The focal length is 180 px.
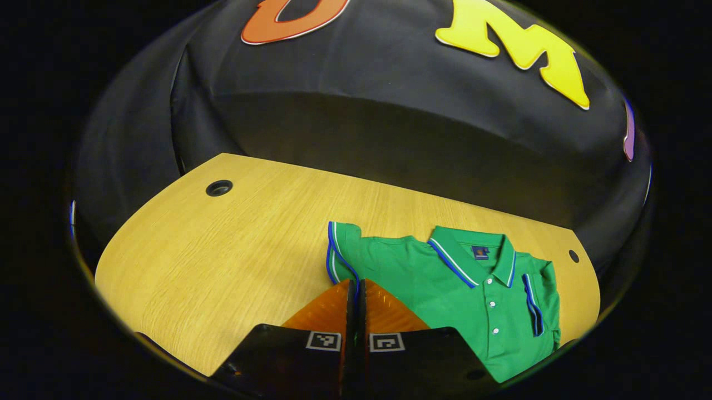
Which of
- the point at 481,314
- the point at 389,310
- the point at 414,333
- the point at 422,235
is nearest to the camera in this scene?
the point at 414,333

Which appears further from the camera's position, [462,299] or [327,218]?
[327,218]

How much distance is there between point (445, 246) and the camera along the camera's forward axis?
226 millimetres

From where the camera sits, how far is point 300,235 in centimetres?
24.0

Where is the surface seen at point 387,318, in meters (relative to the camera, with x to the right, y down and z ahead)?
(0.017, 0.064, 0.069)

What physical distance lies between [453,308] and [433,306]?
1.16 inches

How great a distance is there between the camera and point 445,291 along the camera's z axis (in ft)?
0.564

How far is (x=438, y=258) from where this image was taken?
213 mm

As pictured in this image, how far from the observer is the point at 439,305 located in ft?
0.522

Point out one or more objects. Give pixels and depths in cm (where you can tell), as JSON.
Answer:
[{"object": "tabletop", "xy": [223, 256]}, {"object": "shirt", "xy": [473, 300], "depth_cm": 15.9}]

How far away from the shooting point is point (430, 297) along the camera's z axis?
0.552 ft

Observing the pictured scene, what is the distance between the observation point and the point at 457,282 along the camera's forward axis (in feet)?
0.595

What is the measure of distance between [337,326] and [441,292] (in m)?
0.172

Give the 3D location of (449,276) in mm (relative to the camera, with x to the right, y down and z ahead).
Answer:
(124, 108, 189)

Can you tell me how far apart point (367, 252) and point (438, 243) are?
0.105 m

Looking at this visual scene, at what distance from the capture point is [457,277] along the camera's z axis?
187 millimetres

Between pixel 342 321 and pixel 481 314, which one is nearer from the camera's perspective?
pixel 342 321

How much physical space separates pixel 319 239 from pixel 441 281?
17.7 cm
